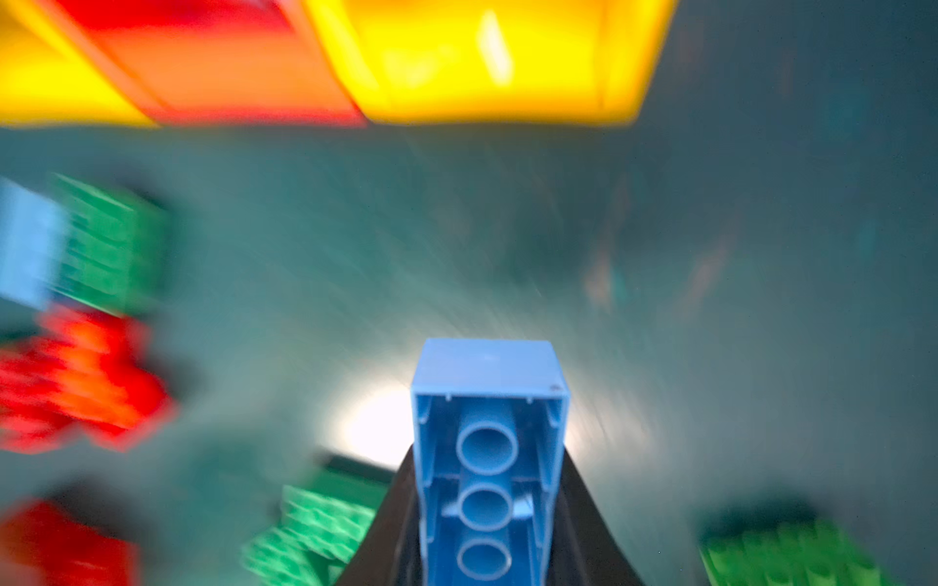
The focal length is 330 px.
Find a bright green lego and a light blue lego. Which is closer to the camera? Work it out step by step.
Bright green lego: at (109, 275), depth ≈ 19.3 cm
Light blue lego: at (467, 450), depth ≈ 7.1 cm
Depths: 7.1 < 19.3
Closer to the camera: light blue lego
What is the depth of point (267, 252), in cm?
19.3
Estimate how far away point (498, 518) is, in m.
0.074
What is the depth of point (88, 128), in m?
0.204
